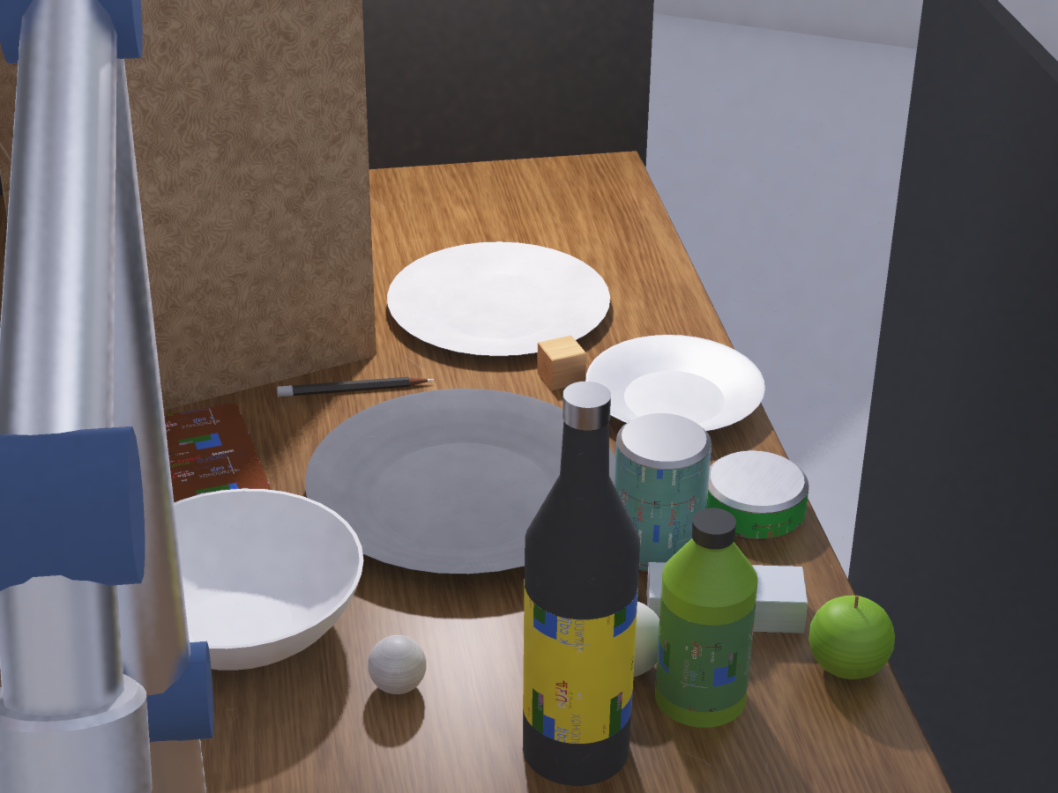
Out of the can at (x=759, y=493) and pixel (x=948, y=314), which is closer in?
The can at (x=759, y=493).
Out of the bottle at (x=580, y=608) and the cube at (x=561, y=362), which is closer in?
The bottle.
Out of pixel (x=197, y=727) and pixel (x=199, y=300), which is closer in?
Pixel (x=197, y=727).
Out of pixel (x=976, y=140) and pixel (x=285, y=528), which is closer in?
Pixel (x=285, y=528).
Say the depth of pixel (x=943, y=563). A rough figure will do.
~2.2 m.
